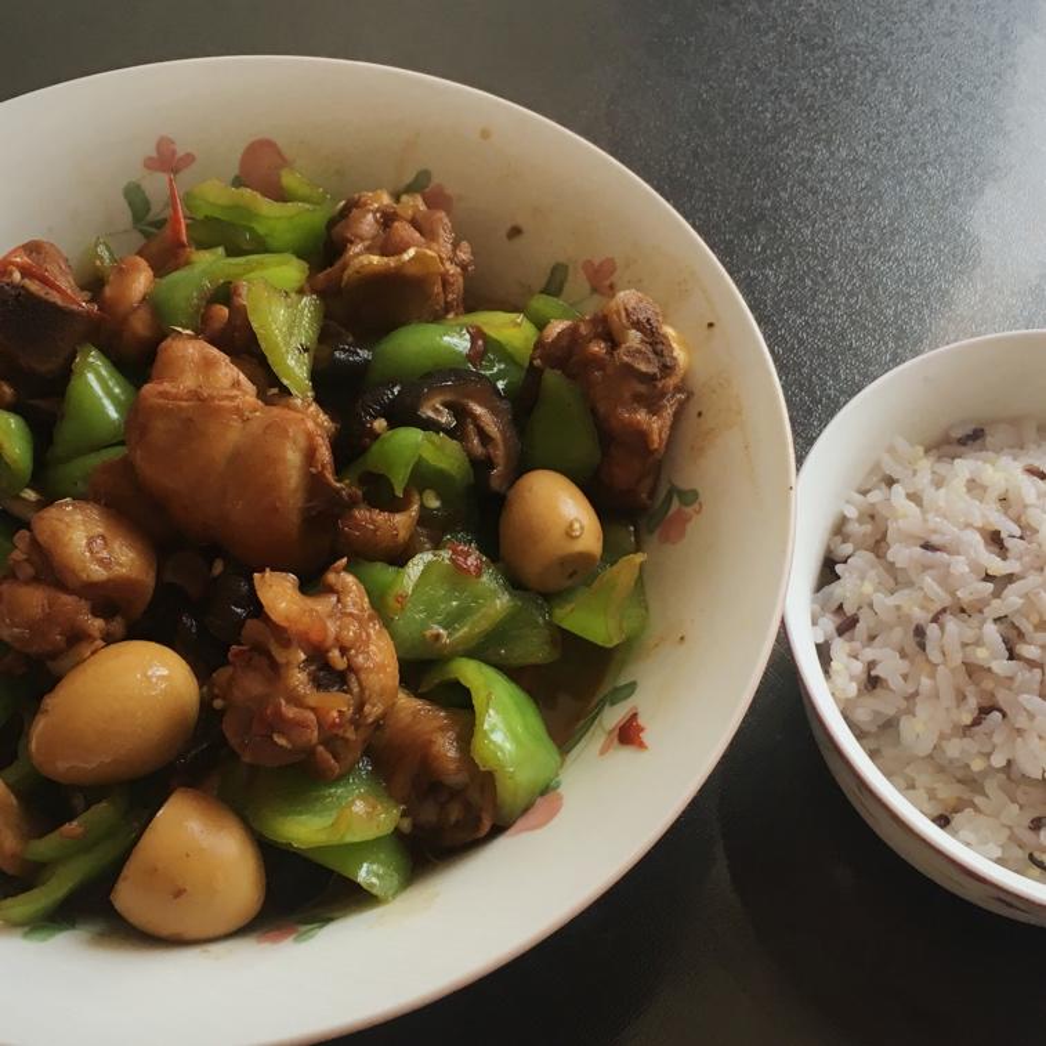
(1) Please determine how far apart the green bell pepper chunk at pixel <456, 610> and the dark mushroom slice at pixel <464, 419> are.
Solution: 0.040 metres
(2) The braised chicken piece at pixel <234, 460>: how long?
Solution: 0.048 metres
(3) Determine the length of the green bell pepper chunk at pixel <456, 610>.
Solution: 0.042 metres
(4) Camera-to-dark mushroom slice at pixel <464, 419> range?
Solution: 0.335 metres
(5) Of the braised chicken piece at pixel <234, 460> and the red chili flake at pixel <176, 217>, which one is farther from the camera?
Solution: The red chili flake
